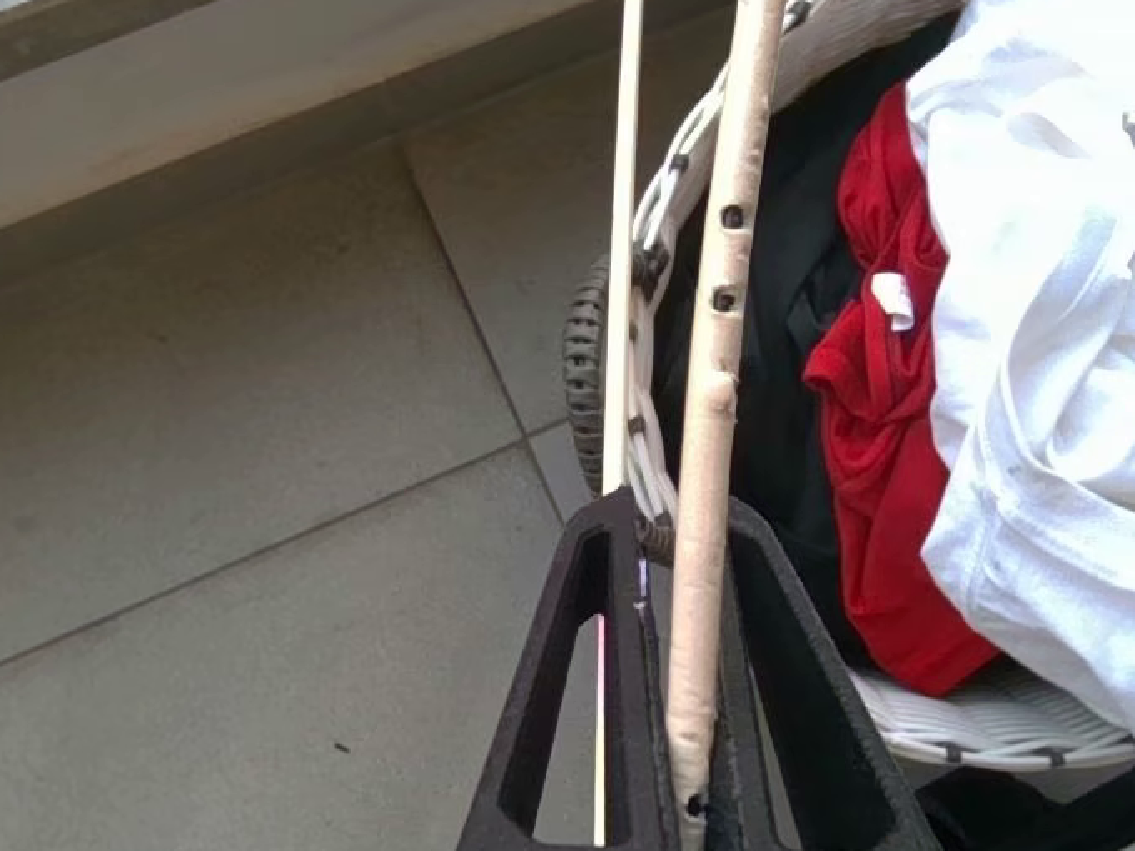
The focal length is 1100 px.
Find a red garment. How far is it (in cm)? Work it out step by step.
Location: (872, 366)
Opposite edges: (854, 143), (922, 691)
Size in the image = sqrt((922 - 854)^2 + (691 - 143)^2) = 552 px
Real size ≈ 24.4 cm
Distance = focal length * real size / size in the image = 1100 * 24.4 / 552 = 48.6 cm
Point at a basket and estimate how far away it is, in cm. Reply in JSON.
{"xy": [1005, 725], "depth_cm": 47.9}
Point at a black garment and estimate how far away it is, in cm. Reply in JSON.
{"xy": [805, 277], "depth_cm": 46.5}
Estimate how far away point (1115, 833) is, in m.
0.538
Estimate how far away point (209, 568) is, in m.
0.745
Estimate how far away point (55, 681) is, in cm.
73.4
